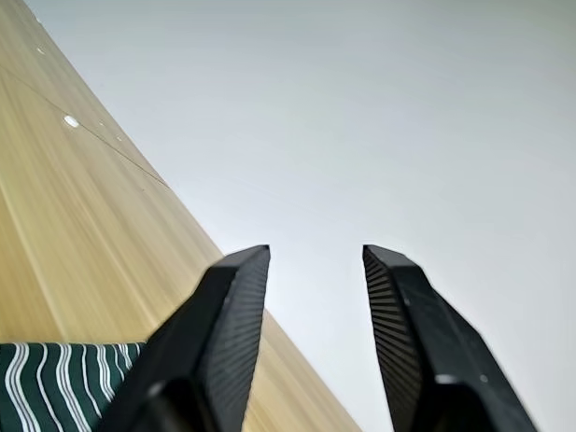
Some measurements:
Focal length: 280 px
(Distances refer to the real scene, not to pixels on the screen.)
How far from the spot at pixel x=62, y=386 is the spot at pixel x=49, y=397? about 1.2cm
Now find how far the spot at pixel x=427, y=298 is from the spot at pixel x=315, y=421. about 52.9cm
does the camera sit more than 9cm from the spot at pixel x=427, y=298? no
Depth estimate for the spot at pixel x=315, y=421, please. about 47.1cm
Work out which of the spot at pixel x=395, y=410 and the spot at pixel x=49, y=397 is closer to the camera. the spot at pixel x=395, y=410
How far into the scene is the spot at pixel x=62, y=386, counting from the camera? about 19.6cm
